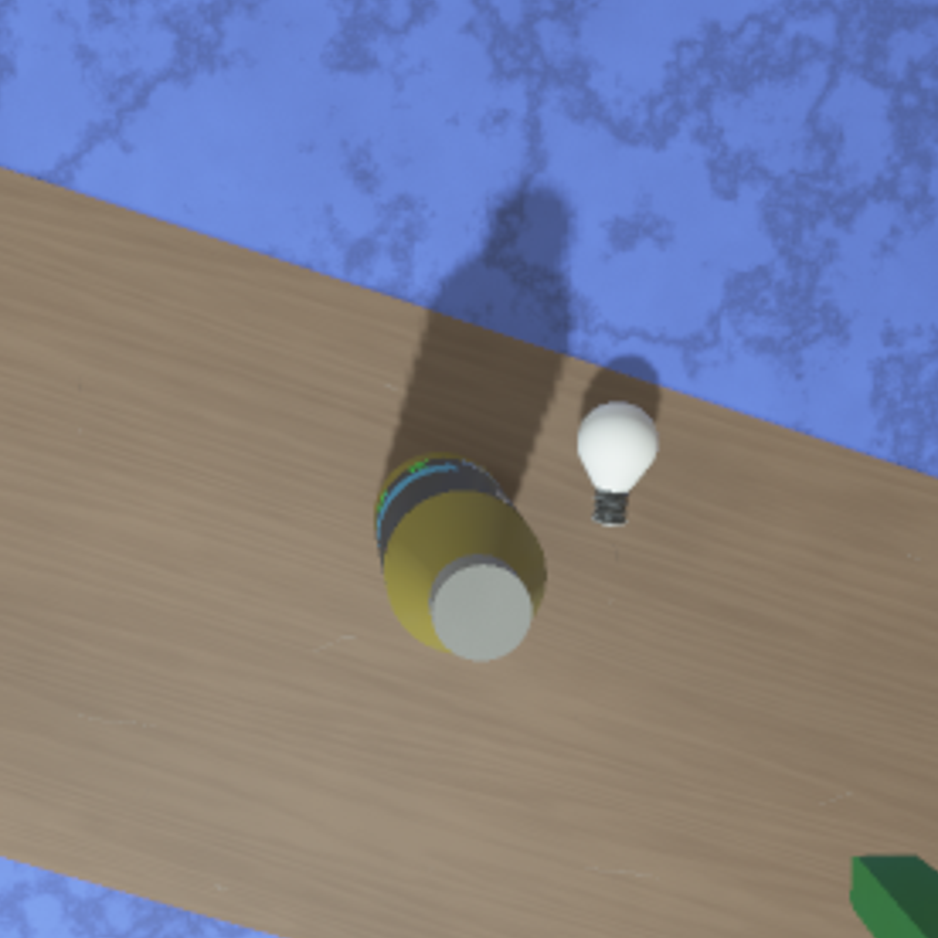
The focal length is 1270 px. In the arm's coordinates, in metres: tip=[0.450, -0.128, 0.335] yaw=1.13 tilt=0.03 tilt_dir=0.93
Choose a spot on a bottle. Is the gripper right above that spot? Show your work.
Bottle: pixel (457, 555)
Where the gripper would land: (331, 423)
Offset right in the picture ≈ 0.037 m
Offset up in the picture ≈ -0.025 m
Picture right, in the arm's axes = (cos(yaw), sin(yaw)) = (cos(1.13), sin(1.13)) = (0.427, 0.904)
Picture up, in the arm's axes = (-sin(yaw), cos(yaw)) = (-0.904, 0.427)
Move = offset right × picture right + offset up × picture up = 0.037 × (0.427, 0.904) + (-0.025) × (-0.904, 0.427) = (0.038, 0.023) m
Target = tip + move = (0.450, -0.128) + (0.038, 0.023) = (0.488, -0.105) m
Length of the move = √(0.038² + 0.023²) = 0.044 m
Lined up (within 0.02 m)? 0.044 ≥ 0.02, so no
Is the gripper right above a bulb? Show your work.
Bulb: pixel (616, 457)
Where the gripper would land: (331, 423)
Offset right in the picture ≈ 0.107 m
Offset up in the picture ≈ -0.011 m
Picture right, in the arm's axes = (cos(yaw), sin(yaw)) = (cos(1.13), sin(1.13)) = (0.427, 0.904)
Picture up, in the arm's axes = (-sin(yaw), cos(yaw)) = (-0.904, 0.427)
Move = offset right × picture right + offset up × picture up = 0.107 × (0.427, 0.904) + (-0.011) × (-0.904, 0.427) = (0.056, 0.092) m
Target = tip + move = (0.450, -0.128) + (0.056, 0.092) = (0.506, -0.036) m
Length of the move = √(0.056² + 0.092²) = 0.108 m
Lined up (within 0.02 m)? 0.108 ≥ 0.02, so no
